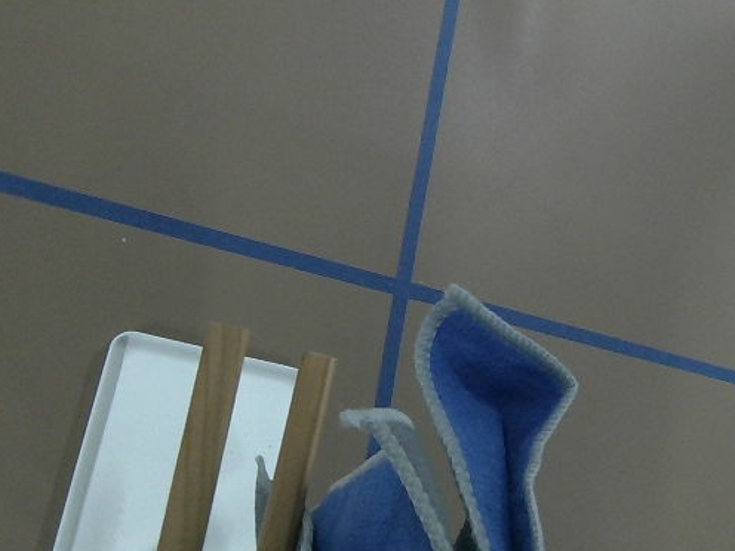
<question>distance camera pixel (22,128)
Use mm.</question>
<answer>358</answer>
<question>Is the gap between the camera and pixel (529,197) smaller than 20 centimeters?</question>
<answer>No</answer>
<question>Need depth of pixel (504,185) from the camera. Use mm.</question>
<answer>462</answer>
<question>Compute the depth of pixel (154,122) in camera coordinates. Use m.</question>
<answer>0.383</answer>
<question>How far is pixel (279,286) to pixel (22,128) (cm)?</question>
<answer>15.1</answer>
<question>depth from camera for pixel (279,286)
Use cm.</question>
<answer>39.5</answer>
